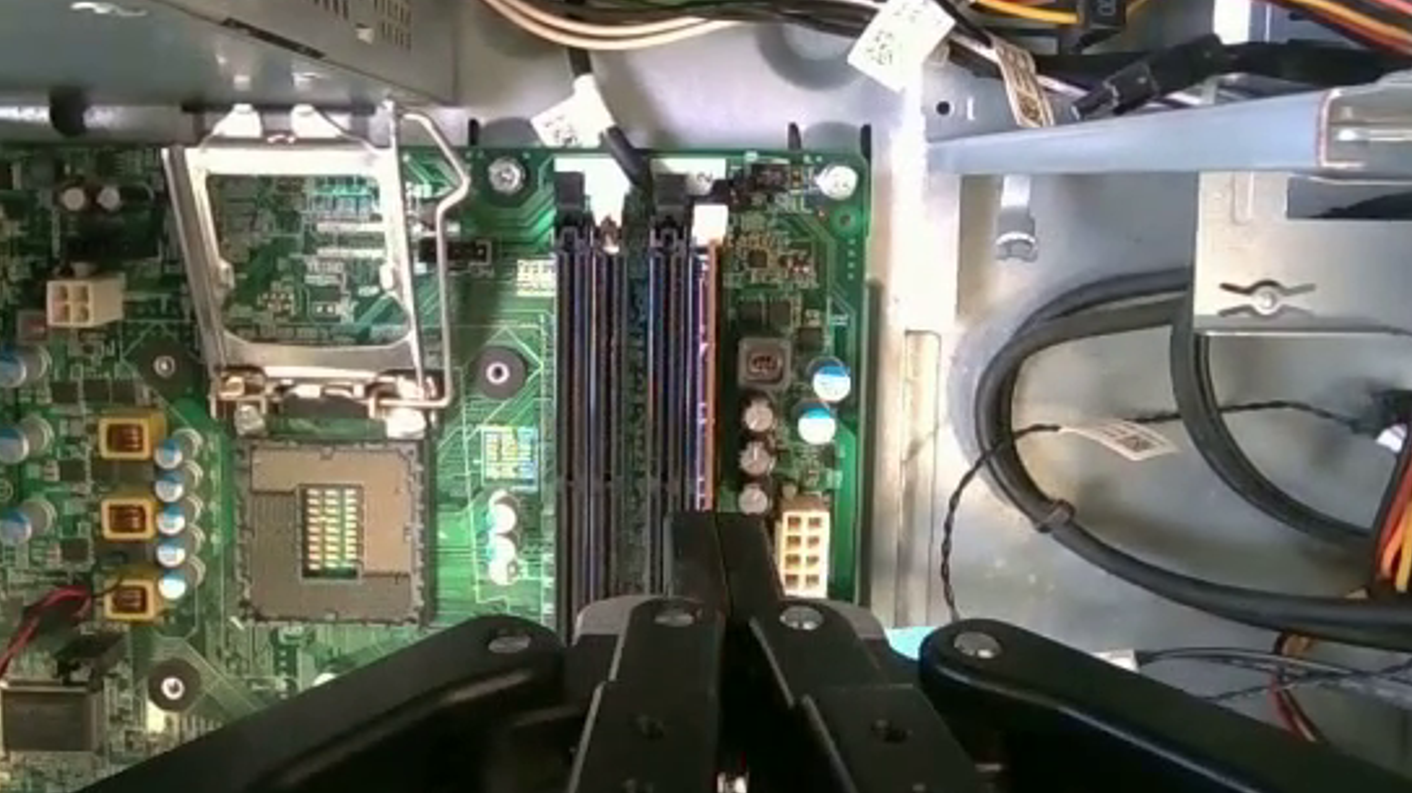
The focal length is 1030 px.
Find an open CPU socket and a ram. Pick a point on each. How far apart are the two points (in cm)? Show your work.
Open CPU socket: at (334, 526), depth ≈ 23.1 cm
Ram: at (708, 383), depth ≈ 21.7 cm
Gap in the image plane ≈ 9.0 cm
Depth gap = 23.1 − 21.7 = 1.4 cm
Distance = √(gap in the image plane² + depth gap²) = √(9.0² + 1.4²) = 9.1 cm
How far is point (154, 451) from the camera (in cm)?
22.3
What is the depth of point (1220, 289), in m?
0.182
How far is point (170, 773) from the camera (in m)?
0.084
